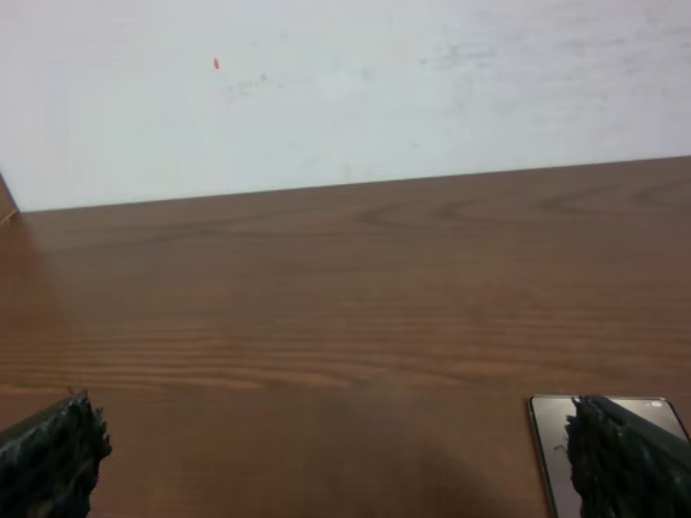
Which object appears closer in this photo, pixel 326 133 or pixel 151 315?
pixel 151 315

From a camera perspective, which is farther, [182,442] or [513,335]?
[513,335]

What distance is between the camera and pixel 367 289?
0.41 m

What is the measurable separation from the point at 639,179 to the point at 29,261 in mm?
702

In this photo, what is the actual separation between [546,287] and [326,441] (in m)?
0.22

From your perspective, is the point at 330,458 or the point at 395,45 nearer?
the point at 330,458

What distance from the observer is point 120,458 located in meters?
0.28

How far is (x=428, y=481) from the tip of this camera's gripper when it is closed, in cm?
18.7

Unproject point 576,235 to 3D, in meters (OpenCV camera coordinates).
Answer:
(0.217, -0.022, 0.448)

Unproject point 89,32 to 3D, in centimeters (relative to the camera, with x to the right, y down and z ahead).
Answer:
(-29.8, -26.5, 52.9)

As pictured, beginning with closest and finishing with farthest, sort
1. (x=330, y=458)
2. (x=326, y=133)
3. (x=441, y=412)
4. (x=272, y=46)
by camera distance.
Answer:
(x=330, y=458)
(x=441, y=412)
(x=272, y=46)
(x=326, y=133)

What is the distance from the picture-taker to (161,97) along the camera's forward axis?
1.852 feet

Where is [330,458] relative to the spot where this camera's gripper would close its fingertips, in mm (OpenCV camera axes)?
(-4, 82, 176)

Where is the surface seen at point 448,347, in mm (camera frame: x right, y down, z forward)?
(73, 64, 339)

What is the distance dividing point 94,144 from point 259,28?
0.27 meters

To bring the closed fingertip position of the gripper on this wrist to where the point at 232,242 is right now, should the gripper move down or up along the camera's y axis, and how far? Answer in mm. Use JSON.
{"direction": "up", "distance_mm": 52}

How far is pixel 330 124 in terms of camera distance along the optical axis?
22.59 inches

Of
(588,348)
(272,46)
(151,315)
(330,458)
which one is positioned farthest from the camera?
(272,46)

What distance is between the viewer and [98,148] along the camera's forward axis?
603 millimetres

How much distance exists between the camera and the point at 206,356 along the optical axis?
0.36 metres

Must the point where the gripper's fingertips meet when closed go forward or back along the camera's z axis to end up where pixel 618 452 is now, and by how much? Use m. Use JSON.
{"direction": "back", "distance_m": 0.018}

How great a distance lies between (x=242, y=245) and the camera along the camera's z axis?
50.0 centimetres

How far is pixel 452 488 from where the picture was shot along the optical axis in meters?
0.25

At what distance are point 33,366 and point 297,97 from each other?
39.2cm

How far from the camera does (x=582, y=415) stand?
0.09 m

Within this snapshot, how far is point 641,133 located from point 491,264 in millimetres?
302

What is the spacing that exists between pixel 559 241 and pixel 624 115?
22.4cm
